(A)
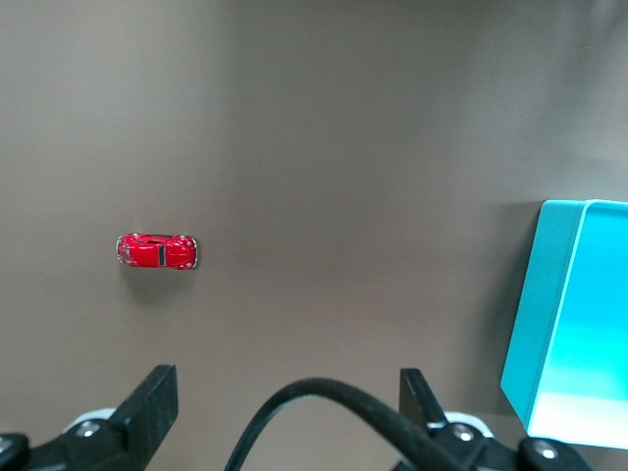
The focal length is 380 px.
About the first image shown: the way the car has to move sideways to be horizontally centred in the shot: right.
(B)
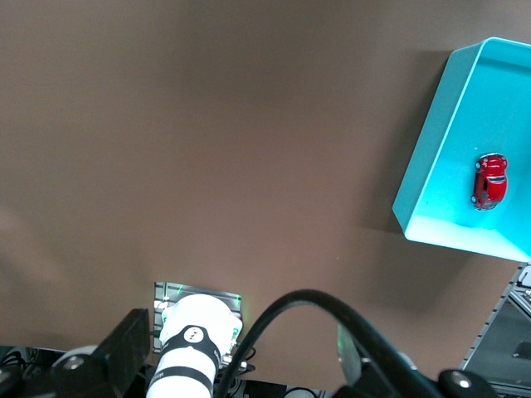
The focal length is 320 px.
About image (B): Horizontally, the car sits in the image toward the right.
